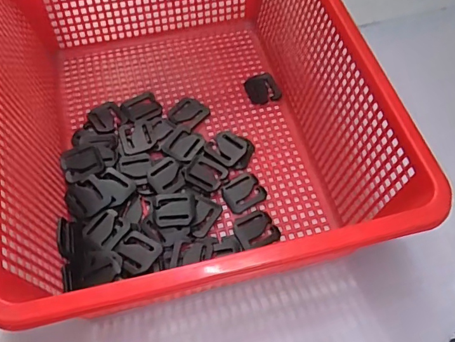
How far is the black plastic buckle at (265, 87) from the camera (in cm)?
50.2
